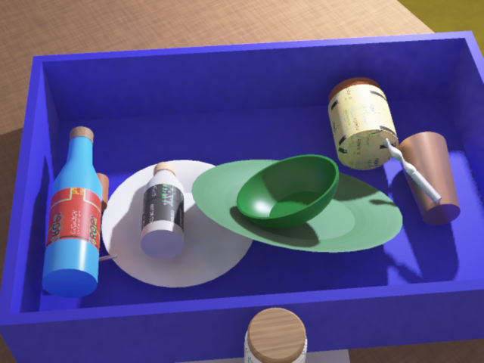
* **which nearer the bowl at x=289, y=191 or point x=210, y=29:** bowl at x=289, y=191
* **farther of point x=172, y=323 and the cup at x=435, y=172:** cup at x=435, y=172
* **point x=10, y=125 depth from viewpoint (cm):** 106.3
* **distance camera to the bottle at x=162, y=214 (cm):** 87.0
